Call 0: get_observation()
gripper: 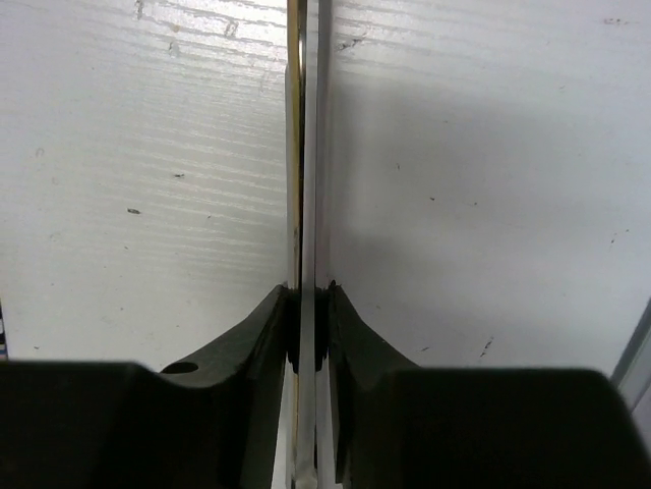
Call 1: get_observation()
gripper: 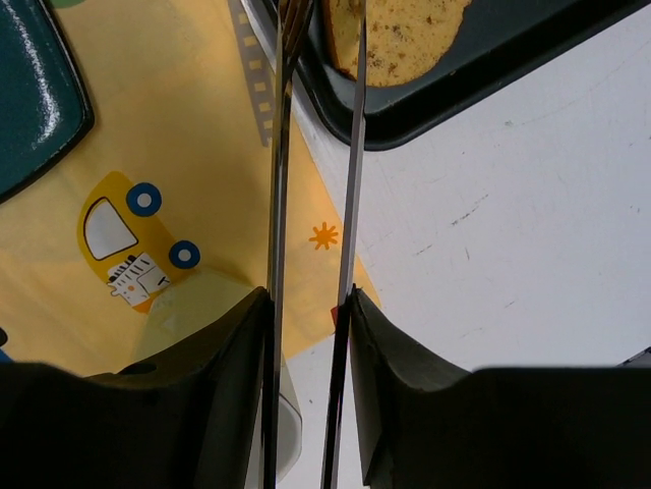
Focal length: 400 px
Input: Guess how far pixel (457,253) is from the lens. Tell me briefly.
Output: Its depth is about 30.0 cm.
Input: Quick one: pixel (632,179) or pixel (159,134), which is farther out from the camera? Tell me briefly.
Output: Pixel (632,179) is the farther one.
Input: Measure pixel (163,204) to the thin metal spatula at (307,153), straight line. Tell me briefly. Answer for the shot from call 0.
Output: About 5.3 cm.
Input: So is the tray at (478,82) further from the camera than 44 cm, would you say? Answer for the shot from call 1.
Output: no
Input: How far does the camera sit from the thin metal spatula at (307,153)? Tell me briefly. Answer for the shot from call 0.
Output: I'd say 12.9 cm.
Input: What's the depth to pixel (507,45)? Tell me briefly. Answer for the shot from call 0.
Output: 11.6 cm, roughly.
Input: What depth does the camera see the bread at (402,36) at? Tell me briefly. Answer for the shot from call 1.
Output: Looks like 19.6 cm.
